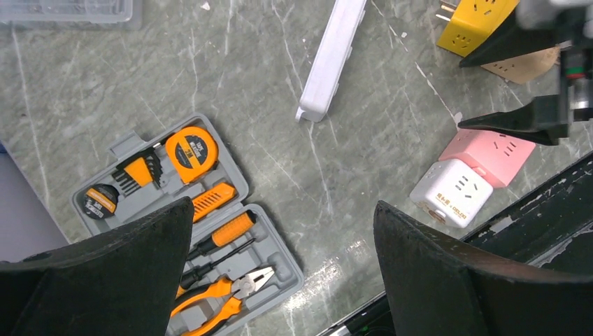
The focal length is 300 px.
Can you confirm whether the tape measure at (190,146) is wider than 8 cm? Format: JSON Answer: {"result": false}
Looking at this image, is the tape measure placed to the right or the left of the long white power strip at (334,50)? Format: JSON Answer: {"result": "left"}
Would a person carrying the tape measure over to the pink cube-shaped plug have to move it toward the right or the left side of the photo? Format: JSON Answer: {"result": "right"}
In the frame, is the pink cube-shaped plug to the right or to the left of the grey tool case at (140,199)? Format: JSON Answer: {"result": "right"}
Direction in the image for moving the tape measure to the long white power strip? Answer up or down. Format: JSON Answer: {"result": "up"}
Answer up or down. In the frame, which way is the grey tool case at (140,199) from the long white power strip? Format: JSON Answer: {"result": "down"}
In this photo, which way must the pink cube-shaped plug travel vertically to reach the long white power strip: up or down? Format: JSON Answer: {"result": "up"}
